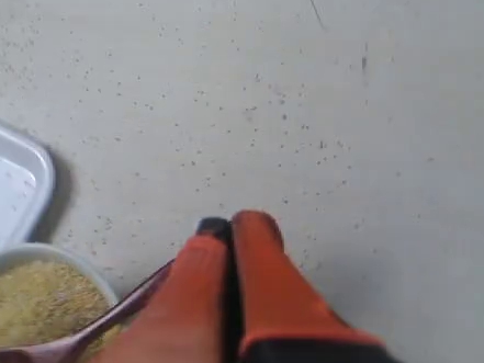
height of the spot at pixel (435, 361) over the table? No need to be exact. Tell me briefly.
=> The spot at pixel (435, 361) is 0 cm above the table.
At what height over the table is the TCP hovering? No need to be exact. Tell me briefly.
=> To bring its tips level with the table, the hand must descend 19 cm.
